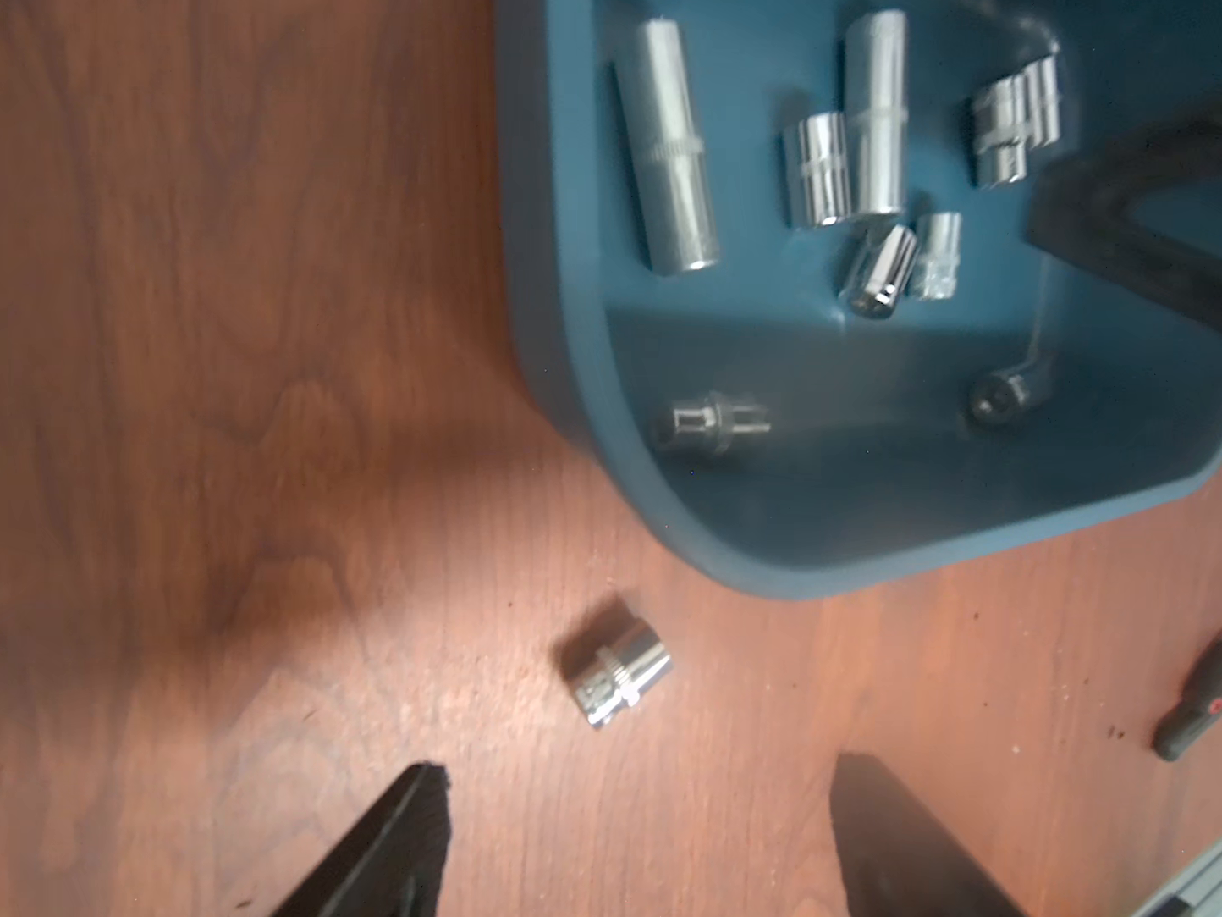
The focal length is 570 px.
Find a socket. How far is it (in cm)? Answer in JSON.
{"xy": [619, 669], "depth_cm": 14.3}
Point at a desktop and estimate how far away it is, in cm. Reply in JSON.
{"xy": [199, 372], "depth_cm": 10.5}
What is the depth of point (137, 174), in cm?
9.7
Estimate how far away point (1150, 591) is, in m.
0.328
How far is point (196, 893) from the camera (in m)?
0.116
